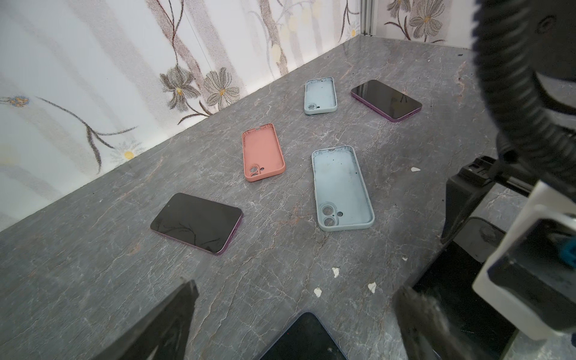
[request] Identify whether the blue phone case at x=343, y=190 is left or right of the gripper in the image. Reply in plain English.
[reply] Right, no doubt.
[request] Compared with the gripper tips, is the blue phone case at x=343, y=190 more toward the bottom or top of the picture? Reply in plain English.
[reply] The blue phone case at x=343, y=190 is closer to the top edge than the gripper tips.
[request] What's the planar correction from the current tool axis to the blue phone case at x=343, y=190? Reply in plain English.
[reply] You'd move 7.7cm right and 6.6cm down.
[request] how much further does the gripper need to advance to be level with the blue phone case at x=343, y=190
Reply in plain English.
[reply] Estimated 20.4cm.
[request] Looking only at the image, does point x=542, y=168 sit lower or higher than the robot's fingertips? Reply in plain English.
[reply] In the image, point x=542, y=168 appears higher than the robot's fingertips.
